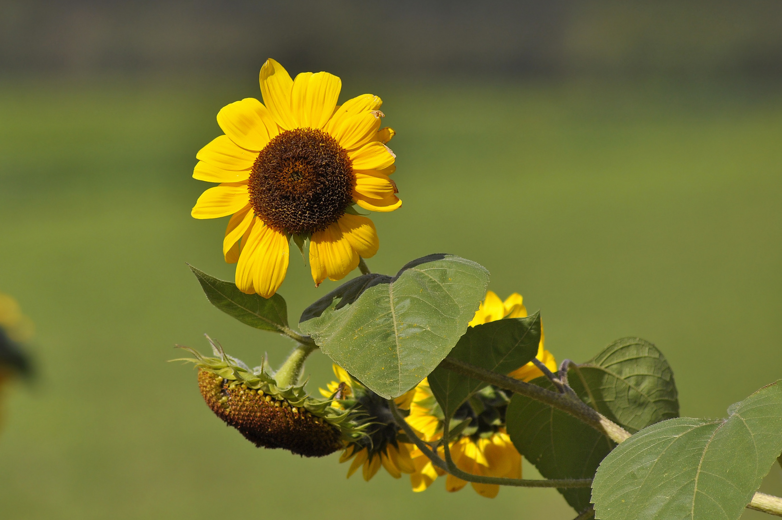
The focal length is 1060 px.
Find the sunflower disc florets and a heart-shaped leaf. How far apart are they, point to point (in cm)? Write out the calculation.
Sunflower disc florets: at (271, 409), depth: about 55.3 cm
Heart-shaped leaf: at (398, 321), depth: about 47.7 cm
Difference in the image plane: about 8.3 cm
Depth difference = 55.3 - 47.7 = 7.6 cm
Distance = sqrt(difference in the image plane^2 + depth difference^2) = sqrt(8.3^2 + 7.6^2) = 11.3 cm
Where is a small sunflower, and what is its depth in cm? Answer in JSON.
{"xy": [297, 178], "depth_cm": 54.6}
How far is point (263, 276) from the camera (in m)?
0.528
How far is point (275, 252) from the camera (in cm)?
53.6
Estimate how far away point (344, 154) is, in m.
0.539
